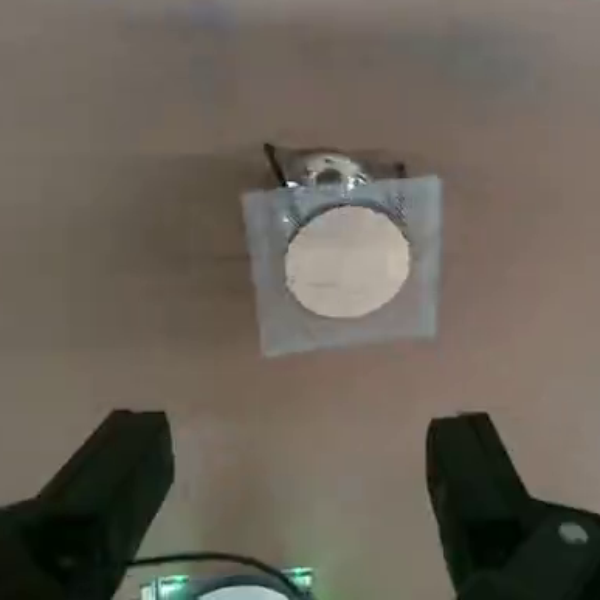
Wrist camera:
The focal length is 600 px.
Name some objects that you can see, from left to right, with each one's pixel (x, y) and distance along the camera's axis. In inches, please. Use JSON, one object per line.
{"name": "translucent grey plastic panel", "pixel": [272, 217], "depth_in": 15.1}
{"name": "round white device", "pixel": [346, 262], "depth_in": 15.7}

